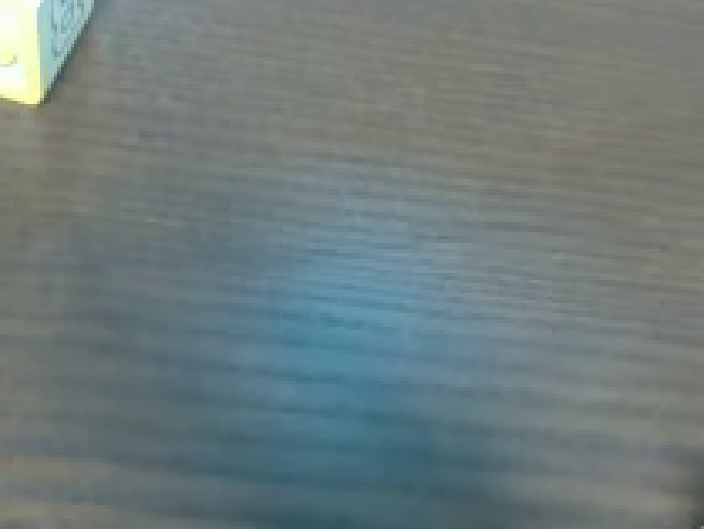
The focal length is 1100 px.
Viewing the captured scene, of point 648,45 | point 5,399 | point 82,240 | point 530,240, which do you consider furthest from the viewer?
point 648,45

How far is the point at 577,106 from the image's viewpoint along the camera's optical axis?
0.867 feet

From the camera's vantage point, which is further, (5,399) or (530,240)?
(530,240)

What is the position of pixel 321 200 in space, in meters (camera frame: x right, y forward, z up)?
(-0.006, 0.234, 0.013)

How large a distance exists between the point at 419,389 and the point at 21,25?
10.4 cm

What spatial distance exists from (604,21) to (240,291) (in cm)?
12.5

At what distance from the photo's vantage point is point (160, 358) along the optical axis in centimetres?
20.6

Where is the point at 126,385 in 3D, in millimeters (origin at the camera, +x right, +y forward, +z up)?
(-42, 202, -23)

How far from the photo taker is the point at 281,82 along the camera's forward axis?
252 mm

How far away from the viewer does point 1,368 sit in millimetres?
199

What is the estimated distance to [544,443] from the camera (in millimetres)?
210

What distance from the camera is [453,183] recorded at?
0.24 meters

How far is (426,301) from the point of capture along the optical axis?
0.22 m

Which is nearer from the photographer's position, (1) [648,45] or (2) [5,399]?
(2) [5,399]

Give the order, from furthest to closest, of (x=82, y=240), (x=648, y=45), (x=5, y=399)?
1. (x=648, y=45)
2. (x=82, y=240)
3. (x=5, y=399)

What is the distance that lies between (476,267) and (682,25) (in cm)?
10.1

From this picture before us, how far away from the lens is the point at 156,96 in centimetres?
24.2

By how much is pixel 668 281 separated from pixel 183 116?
0.11 metres

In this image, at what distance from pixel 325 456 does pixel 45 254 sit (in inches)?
2.67

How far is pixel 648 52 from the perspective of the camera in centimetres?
27.9

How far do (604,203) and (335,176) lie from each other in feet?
0.20

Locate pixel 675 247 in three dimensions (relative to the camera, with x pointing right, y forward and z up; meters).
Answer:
(0.072, 0.245, 0.003)

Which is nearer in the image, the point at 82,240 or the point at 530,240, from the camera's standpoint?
the point at 82,240
